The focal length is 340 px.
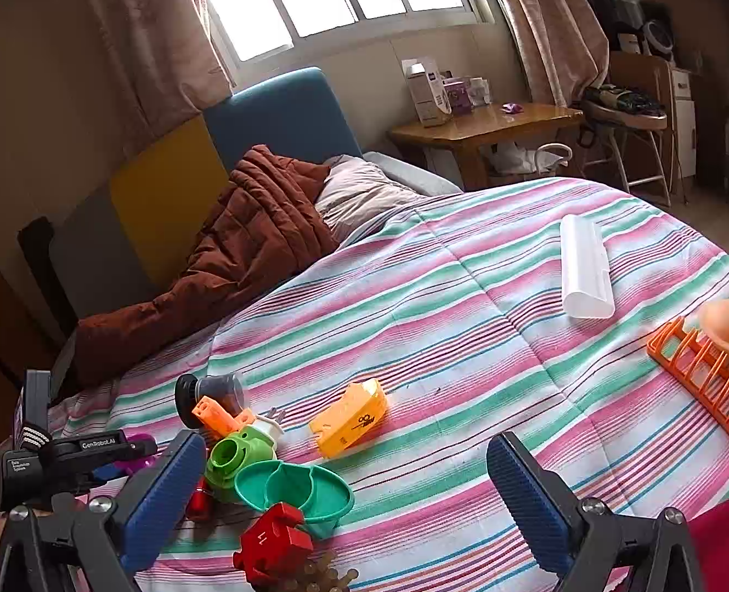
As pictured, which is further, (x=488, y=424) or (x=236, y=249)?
(x=236, y=249)

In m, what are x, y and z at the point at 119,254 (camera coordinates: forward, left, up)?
(0.873, 0.781, 0.157)

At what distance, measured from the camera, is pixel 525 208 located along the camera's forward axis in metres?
0.448

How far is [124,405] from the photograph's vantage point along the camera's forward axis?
373 mm

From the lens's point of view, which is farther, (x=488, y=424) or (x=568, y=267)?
(x=568, y=267)

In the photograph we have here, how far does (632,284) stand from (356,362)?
0.303 m

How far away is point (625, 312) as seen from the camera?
248 mm

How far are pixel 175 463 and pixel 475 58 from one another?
1628mm

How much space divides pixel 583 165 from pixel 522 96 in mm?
442

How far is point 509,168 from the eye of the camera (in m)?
0.886

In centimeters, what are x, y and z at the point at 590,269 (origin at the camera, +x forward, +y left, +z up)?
(27.6, -22.0, 3.1)

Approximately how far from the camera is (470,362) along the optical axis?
27.6 cm

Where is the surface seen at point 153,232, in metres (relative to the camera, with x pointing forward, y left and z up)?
(0.878, 0.638, 0.214)

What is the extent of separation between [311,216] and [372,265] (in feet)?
0.544

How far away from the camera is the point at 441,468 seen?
20.7cm

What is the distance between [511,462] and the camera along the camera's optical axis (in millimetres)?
87

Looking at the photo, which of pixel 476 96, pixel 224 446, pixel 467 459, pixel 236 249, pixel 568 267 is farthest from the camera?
pixel 476 96

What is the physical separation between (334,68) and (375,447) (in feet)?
4.239

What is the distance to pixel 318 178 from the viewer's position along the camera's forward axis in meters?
0.687

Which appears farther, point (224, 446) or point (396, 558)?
point (224, 446)

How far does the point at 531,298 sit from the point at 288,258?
33.9cm

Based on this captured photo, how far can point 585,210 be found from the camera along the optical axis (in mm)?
400

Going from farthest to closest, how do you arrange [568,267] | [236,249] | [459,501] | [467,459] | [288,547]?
[236,249], [568,267], [467,459], [459,501], [288,547]
